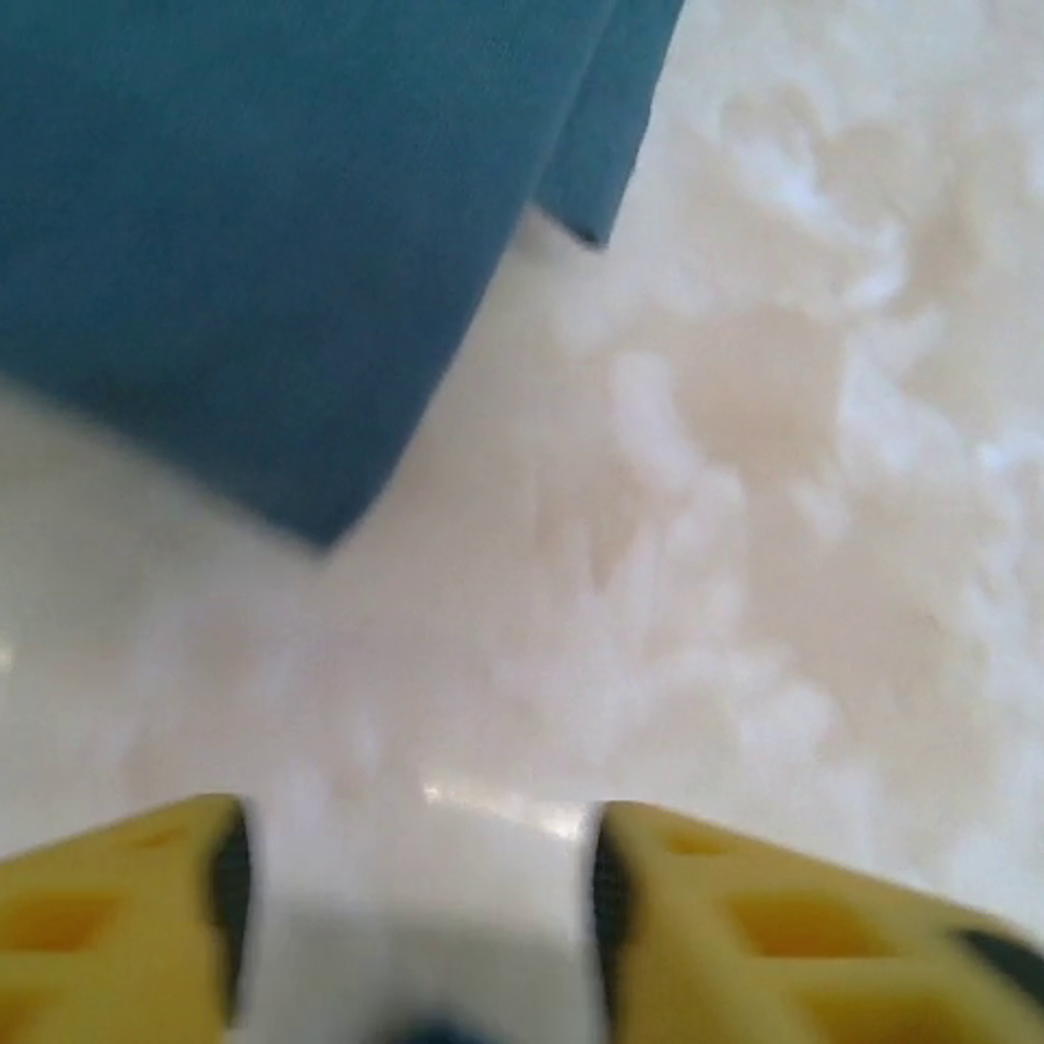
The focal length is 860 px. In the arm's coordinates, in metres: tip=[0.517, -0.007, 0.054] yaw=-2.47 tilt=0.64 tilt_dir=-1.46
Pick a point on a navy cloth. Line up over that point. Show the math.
Navy cloth: pixel (218, 222)
Spot straight below the gripper: (330, 774)
Error right in the image: about -0.024 m
Error up in the image: about 0.066 m
Image right, in the arm's axes = (cos(yaw), sin(yaw)) = (cos(-2.47), sin(-2.47)) = (-0.783, -0.622)
Image up, in the arm's axes = (-sin(yaw), cos(yaw)) = (0.622, -0.783)
Move = error right * image right + error up * image up = -0.024 * (-0.783, -0.622) + 0.066 * (0.622, -0.783) = (0.060, -0.037) m
New position = tip + move = (0.517, -0.007) + (0.060, -0.037) = (0.577, -0.044) m
Distance to move = sqrt(0.060^2 + (-0.037)^2) = 0.070 m
Lined up before the move (within 0.02 m)? 0.070 >= 0.02, so no
